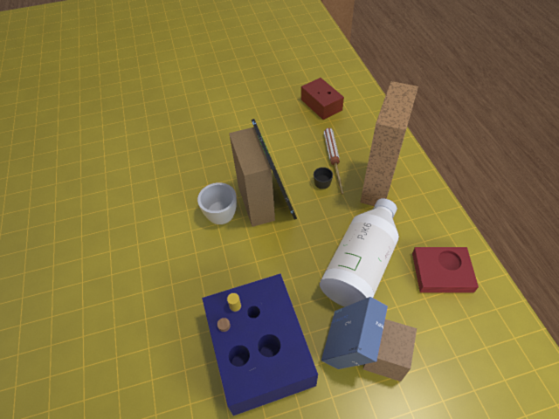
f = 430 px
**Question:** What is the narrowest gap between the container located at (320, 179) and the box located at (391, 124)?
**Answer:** 0.05 metres

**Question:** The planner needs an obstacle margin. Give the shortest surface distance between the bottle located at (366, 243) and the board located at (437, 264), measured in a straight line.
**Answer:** 0.03 metres

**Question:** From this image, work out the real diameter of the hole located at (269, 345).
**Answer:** 0.03 metres

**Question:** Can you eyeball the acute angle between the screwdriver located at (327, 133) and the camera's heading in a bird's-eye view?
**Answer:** 3 deg

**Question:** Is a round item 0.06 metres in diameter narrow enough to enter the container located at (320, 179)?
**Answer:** no

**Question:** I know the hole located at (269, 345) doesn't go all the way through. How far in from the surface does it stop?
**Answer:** 0.03 metres

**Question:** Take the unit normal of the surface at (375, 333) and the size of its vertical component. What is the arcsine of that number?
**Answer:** 62 deg

